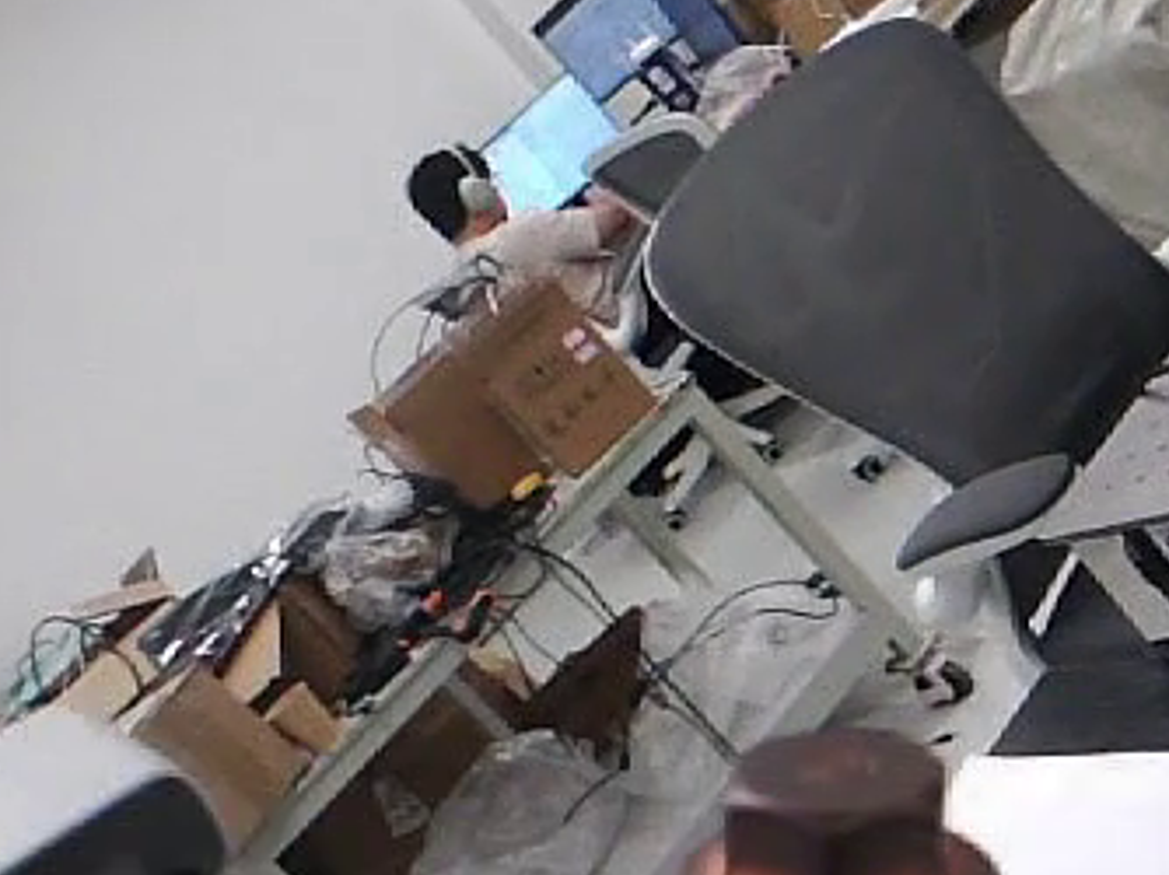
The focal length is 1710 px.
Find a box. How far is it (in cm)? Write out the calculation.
Location: (568, 386)
Edge pixels: (516, 341), (617, 442)
Span in the image = sqrt((617 - 516)^2 + (442 - 341)^2) = 143 px
True span: about 20.7 cm
Distance from the camera = focal length * true span / span in the image = 1710 * 20.7 / 143 = 247.5 cm
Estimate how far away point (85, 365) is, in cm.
372.7
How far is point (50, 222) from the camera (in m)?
3.714
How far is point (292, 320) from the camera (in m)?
3.920
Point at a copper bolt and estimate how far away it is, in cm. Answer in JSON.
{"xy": [838, 866], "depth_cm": 9.9}
